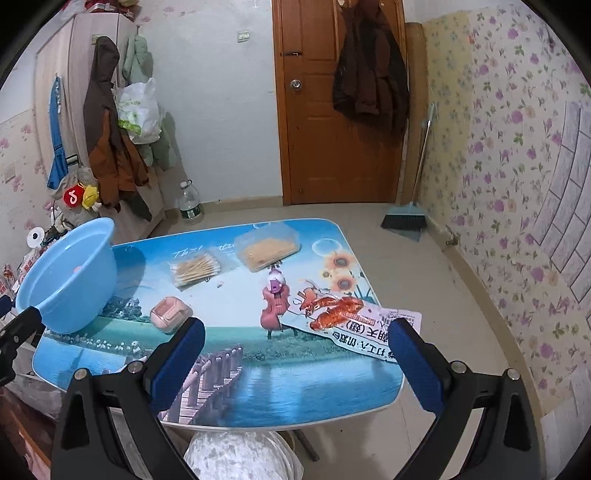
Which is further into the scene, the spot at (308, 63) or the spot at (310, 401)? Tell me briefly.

The spot at (308, 63) is deeper.

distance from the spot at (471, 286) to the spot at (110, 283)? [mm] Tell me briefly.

About 1407 mm, straight-line.

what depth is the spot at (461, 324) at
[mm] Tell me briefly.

That's 803 mm.

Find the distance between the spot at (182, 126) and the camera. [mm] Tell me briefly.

Roughly 1269 mm.

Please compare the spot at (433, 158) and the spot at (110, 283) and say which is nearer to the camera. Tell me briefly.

The spot at (110, 283) is closer to the camera.

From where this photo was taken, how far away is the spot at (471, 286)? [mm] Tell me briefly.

It's about 934 mm away.

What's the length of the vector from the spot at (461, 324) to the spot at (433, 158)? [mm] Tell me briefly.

It comes to 1033 mm.

